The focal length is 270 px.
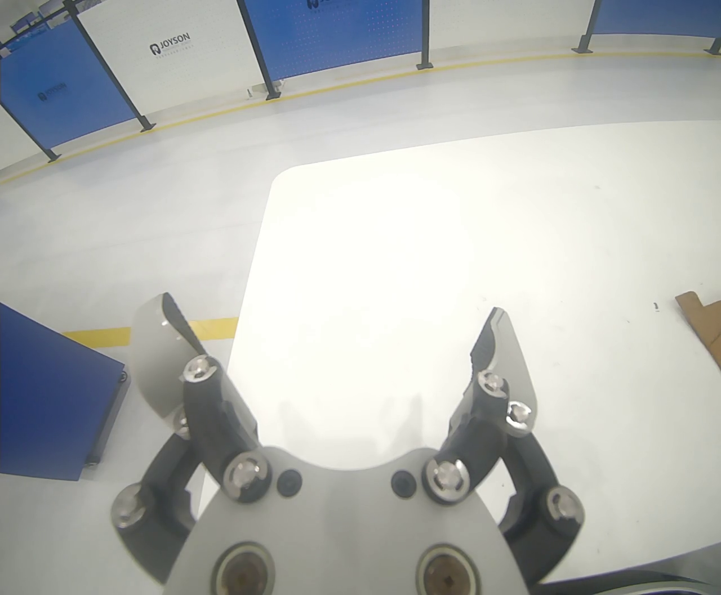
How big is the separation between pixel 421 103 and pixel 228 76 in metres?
1.940

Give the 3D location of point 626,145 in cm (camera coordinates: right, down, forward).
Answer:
(48.3, -26.5, 42.7)

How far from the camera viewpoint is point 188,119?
2748mm

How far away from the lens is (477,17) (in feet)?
7.064

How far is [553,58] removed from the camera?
2.237 metres

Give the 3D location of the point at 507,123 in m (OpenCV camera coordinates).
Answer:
(1.052, -1.163, 1.736)

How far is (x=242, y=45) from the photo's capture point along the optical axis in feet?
7.666

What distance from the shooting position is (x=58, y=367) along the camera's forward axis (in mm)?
810

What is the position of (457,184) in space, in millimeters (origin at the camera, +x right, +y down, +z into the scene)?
(171, -180, 425)

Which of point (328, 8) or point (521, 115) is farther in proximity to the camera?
point (328, 8)

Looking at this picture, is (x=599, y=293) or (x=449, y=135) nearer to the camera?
(x=599, y=293)

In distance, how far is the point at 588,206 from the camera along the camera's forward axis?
1.172 feet

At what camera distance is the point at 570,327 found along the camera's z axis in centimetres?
26.9

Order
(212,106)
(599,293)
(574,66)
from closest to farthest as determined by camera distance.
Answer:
1. (599,293)
2. (574,66)
3. (212,106)

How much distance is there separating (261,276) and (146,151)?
3.127 m

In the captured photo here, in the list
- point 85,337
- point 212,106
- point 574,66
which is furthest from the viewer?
point 212,106

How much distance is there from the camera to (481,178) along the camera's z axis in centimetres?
42.5

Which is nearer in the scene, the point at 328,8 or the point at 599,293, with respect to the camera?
the point at 599,293

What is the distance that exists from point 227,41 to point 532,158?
313.9 centimetres

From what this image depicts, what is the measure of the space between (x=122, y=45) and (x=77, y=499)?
353.3 centimetres

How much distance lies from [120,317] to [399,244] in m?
1.638

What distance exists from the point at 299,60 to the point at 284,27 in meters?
0.280

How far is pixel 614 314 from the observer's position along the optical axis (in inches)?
10.56
